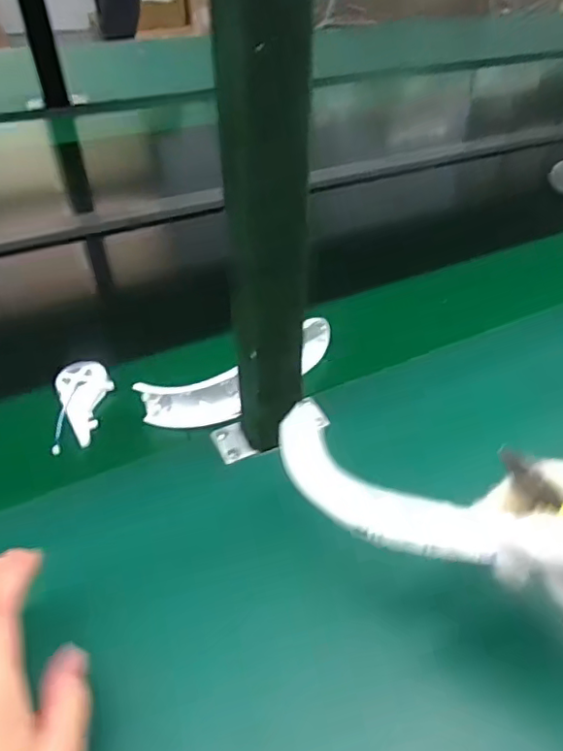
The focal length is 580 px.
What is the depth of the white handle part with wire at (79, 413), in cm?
53.4
